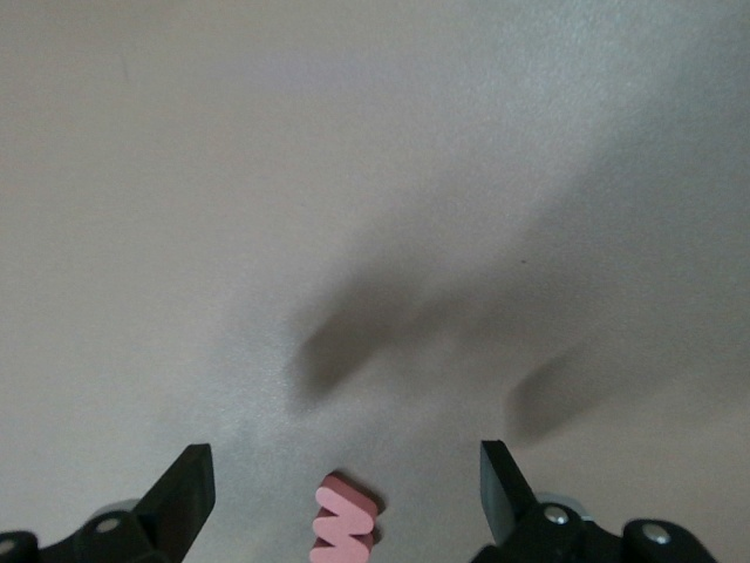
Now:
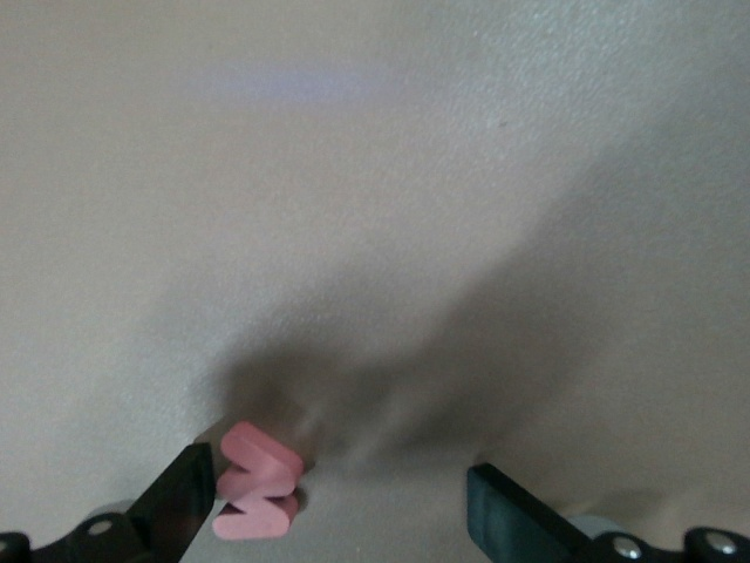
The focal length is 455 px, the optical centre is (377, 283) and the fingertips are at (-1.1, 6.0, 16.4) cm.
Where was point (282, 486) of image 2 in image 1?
[363, 526]
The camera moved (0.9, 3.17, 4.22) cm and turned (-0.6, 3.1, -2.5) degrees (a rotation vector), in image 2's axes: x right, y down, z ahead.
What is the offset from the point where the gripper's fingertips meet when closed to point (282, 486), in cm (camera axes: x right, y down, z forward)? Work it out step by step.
Same point in image 1: (363, 526)
Lens distortion: small
With the camera's turn undone = (363, 526) rotated by (0.6, -3.1, 2.5) degrees = (328, 519)
Parallax in x = 328 − 282 = 46 px
Pixels from centre = 328 − 377 = -49 px
Depth = (focal length × move right − pixels from centre × move ahead) ÷ parallax = (455 × 0.9 − (-49) × 4.22) ÷ 46 = (409.5 − (-206.78)) ÷ 46 = 616.28 ÷ 46 = 13.4 cm
Right of the camera = (x − centre x) × depth ÷ focal length = (282 − 377) × 13.4 ÷ 455 = -2.8 cm
Down from the camera = (y − centre y) × depth ÷ focal length = (486 − 283) × 13.4 ÷ 455 = 6.0 cm
Offset = (right, down, depth) − fingertips = (-2.8, 6.0, 13.4) − (-1.1, 6.0, 16.4) = (-1.7, 0.0, -3.0) cm
Would closing now pinch that exact spot? maybe
